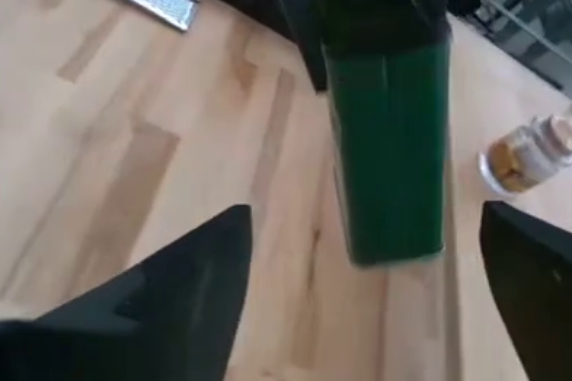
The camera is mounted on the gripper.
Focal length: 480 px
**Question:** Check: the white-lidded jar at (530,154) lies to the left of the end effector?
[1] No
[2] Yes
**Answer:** [1]

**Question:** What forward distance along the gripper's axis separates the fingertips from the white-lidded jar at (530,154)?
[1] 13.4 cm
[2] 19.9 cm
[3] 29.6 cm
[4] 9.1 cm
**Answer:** [2]

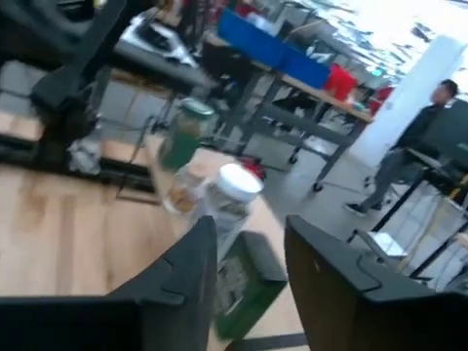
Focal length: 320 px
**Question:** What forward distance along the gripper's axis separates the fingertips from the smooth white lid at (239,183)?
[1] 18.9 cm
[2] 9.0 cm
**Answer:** [1]

